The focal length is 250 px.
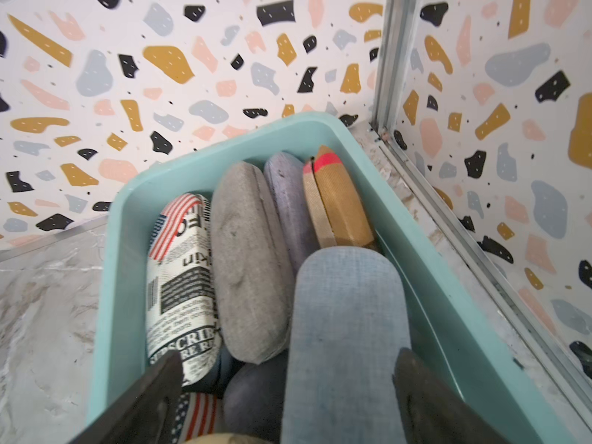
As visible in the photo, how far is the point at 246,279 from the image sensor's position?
0.17 m

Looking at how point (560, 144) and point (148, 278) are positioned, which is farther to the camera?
point (560, 144)

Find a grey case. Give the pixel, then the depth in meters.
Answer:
[250, 269], 0.167 meters

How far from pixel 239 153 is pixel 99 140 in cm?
29.4

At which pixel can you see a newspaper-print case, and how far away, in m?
(181, 284), 0.182 m

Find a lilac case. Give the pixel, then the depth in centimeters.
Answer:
[286, 191], 21.4 centimeters

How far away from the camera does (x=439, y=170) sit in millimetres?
426

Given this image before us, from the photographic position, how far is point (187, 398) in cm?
17.2

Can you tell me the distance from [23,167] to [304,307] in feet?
1.67

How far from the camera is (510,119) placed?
0.29 meters

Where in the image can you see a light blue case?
[346,326]

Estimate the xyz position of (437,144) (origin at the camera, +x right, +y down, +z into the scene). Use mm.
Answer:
(229, -118, 412)

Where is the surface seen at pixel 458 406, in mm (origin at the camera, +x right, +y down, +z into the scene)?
(43, 46, 68)

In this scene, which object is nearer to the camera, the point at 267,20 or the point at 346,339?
the point at 346,339

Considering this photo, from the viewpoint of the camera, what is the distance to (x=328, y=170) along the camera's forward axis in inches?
6.81

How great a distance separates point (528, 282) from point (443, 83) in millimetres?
275

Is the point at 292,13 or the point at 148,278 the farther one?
the point at 292,13

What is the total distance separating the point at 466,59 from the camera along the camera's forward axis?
0.32 m

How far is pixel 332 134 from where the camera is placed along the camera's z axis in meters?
0.23

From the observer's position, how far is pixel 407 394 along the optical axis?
0.09 meters

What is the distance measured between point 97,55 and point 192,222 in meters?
0.27
